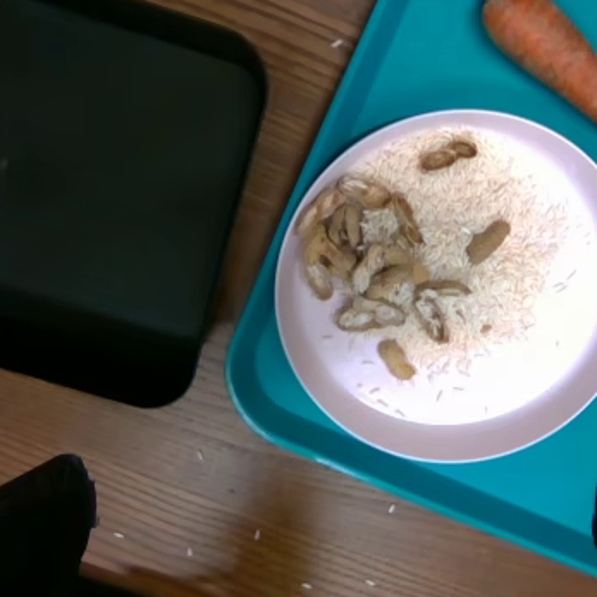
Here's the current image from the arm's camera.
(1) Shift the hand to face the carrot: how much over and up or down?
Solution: right: 8.6 cm; up: 6.4 cm
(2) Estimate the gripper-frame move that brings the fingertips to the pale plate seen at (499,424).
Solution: right: 8.7 cm; down: 13.5 cm; forward: 17.9 cm
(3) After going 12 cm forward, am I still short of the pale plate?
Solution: yes
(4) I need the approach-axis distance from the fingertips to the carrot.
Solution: approx. 20.2 cm
